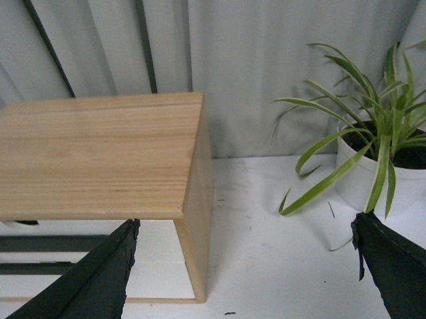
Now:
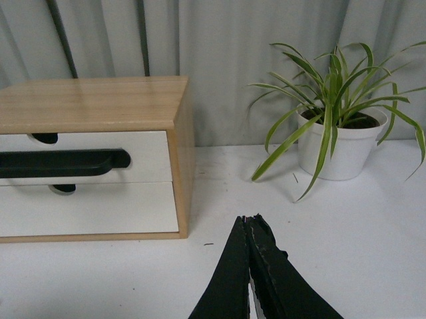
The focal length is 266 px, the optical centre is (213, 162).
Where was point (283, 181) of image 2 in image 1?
[317, 214]
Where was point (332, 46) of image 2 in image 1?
[391, 42]
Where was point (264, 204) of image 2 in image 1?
[295, 251]
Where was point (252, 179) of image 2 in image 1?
[280, 212]
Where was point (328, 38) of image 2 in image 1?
[387, 33]
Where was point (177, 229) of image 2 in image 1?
[193, 297]
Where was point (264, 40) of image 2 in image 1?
[300, 40]
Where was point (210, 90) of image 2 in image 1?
[230, 101]
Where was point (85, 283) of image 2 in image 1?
out of view
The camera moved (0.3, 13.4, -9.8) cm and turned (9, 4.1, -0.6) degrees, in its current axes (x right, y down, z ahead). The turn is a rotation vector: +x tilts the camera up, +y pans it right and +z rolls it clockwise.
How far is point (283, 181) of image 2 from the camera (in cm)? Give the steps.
Match in image 1: (317, 214)
Lens distortion: small
Corrected for the turn = (317, 214) rotated by (-9, -4.1, 0.6) degrees = (299, 258)
Shift in y = 258 - 181 = 77 px
Pixels from centre = 258 - 162 = 96 px
Depth = (focal length × move down - pixels from centre × move ahead) / shift = (266 × 13.4 - 96 × (-9.8)) / 77 = (3564.4 - (-940.8)) / 77 = 4505.2 / 77 = 58.5 cm
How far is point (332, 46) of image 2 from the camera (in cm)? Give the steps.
Match in image 1: (391, 42)
Lens distortion: small
Corrected for the turn = (391, 42) rotated by (-9, -4.1, 0.6) degrees = (357, 95)
Shift in y = 95 - 46 = 49 px
Pixels from centre = 95 - 162 = -67 px
Depth = (focal length × move down - pixels from centre × move ahead) / shift = (266 × 13.4 - (-67) × (-9.8)) / 49 = (3564.4 - 656.6) / 49 = 2907.8 / 49 = 59.3 cm
